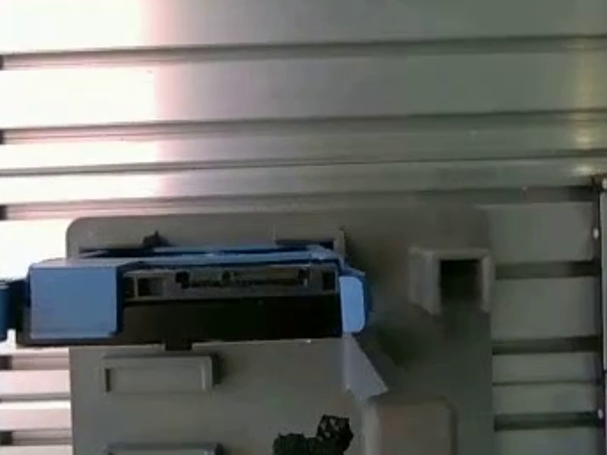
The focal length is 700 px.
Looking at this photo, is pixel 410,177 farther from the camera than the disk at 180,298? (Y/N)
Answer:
Y
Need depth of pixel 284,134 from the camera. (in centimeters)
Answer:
36.6 cm
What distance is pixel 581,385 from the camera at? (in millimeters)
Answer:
377 mm
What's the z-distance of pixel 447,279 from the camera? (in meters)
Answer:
0.351 m
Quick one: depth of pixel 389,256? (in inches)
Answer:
14.4 in
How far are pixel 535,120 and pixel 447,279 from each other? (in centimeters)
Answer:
9.8 cm
